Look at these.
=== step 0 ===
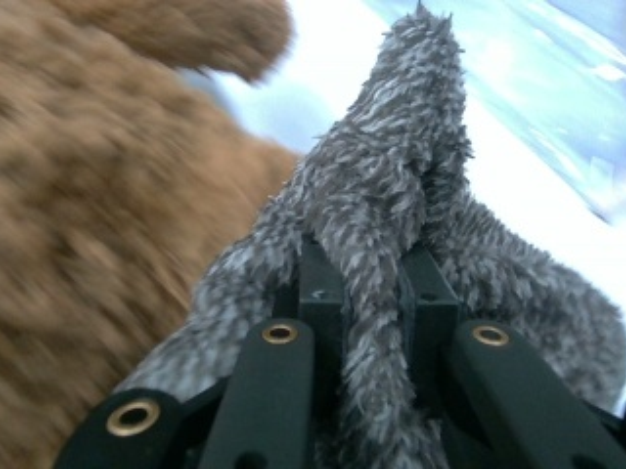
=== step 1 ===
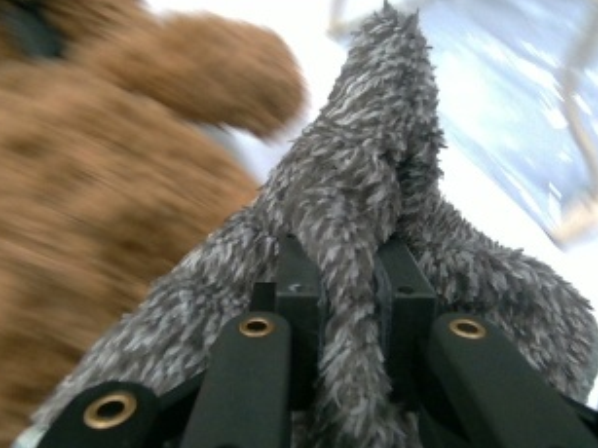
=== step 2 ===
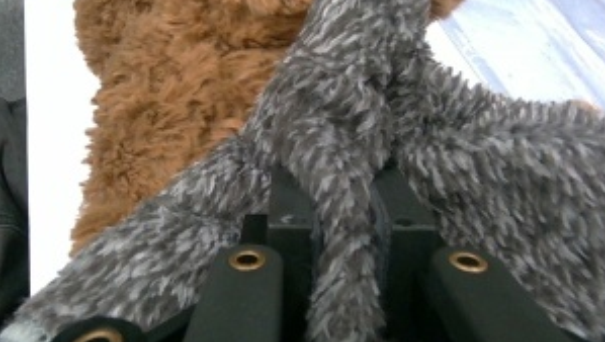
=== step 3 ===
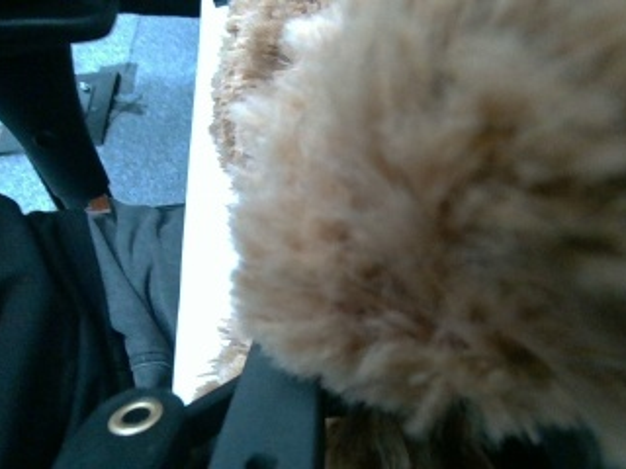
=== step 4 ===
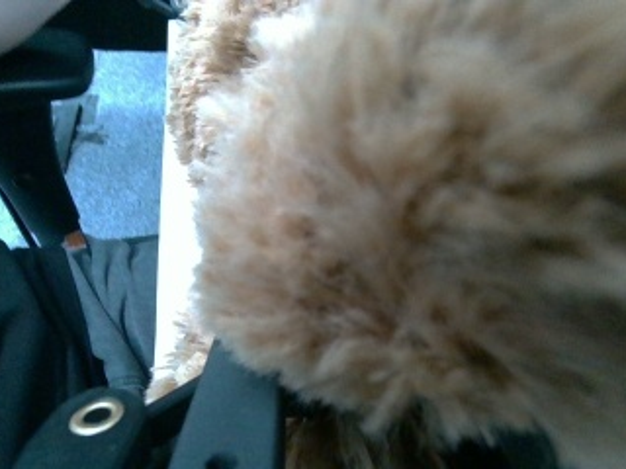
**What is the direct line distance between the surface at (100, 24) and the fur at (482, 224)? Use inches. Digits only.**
54.4

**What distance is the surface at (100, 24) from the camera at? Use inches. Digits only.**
45.4

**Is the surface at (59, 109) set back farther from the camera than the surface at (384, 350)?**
Yes

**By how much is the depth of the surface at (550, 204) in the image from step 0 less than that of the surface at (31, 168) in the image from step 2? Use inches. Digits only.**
1.8

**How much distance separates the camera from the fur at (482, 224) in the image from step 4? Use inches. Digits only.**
2.1

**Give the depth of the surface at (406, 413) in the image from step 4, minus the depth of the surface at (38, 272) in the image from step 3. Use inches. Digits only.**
-10.0

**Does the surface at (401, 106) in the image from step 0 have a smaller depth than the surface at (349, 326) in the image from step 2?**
No

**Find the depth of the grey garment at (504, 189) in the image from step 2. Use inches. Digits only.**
3.7

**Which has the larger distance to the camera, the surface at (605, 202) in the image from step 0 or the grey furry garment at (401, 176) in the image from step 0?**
surface at (605, 202) in the image from step 0

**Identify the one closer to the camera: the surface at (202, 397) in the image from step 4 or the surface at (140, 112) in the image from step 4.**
surface at (202, 397) in the image from step 4

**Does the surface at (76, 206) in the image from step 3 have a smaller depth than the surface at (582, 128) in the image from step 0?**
No

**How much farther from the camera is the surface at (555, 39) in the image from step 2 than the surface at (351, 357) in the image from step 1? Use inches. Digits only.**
10.4

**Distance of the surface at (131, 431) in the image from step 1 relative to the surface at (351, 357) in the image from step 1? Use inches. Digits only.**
1.4

